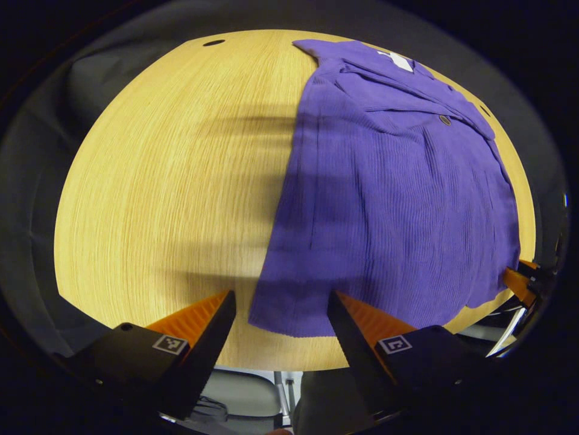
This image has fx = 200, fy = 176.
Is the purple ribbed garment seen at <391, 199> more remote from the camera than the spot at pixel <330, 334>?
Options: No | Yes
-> Yes
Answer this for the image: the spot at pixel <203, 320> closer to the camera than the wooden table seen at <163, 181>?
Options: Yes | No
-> Yes
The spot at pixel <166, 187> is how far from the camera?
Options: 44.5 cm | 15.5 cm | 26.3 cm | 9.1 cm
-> 15.5 cm
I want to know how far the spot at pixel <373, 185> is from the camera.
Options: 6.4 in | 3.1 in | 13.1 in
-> 6.4 in
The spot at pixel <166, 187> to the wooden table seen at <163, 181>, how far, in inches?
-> 0.4 in
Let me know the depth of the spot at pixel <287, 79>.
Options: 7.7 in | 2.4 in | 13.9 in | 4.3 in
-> 7.7 in
